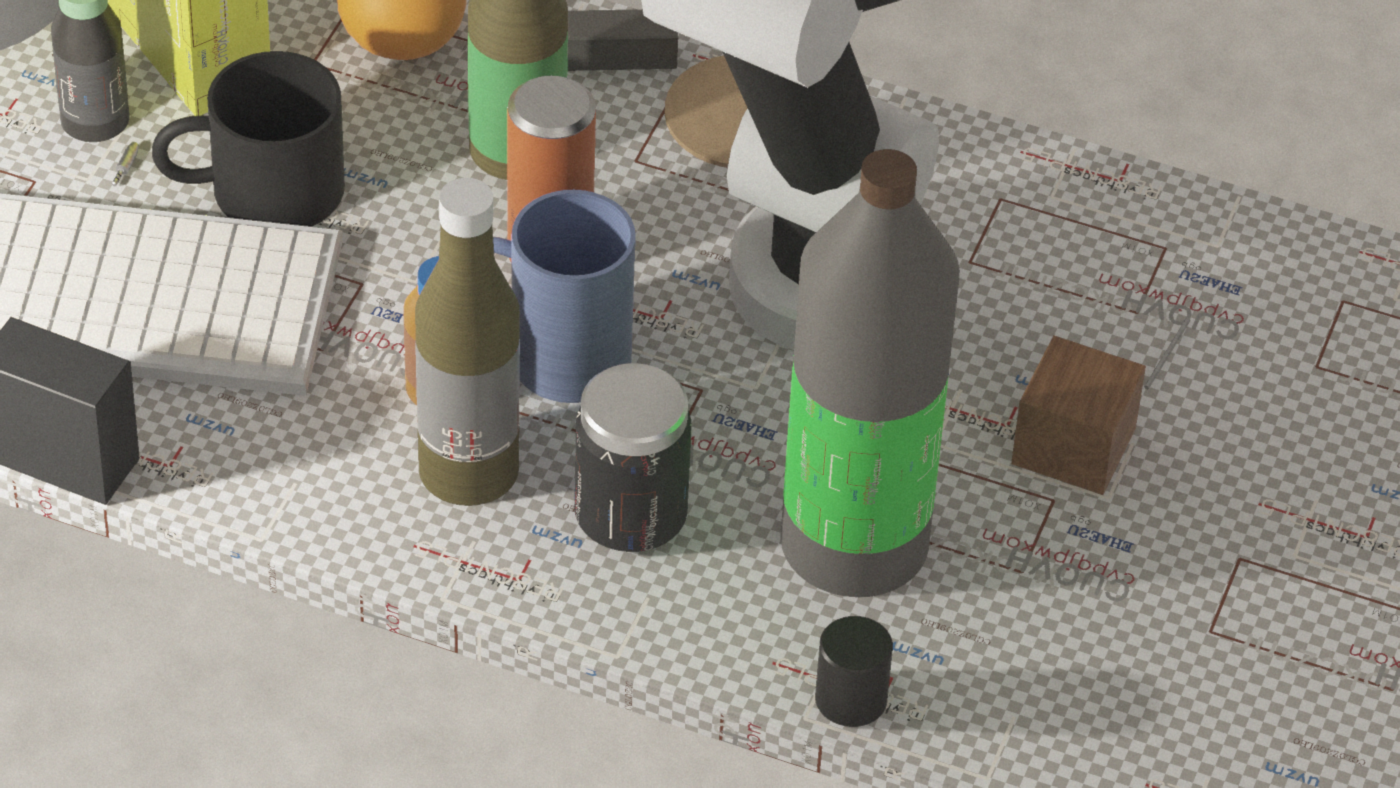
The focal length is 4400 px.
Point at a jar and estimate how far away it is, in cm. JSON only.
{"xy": [632, 458], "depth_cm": 251.7}
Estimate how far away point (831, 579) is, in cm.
255.7
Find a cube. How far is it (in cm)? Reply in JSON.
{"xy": [1078, 414], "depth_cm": 258.7}
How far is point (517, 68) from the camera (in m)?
2.707
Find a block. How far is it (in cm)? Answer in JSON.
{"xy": [619, 41], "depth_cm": 283.0}
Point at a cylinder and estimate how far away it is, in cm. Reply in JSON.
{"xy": [853, 671], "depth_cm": 246.3}
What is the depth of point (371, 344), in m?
2.684
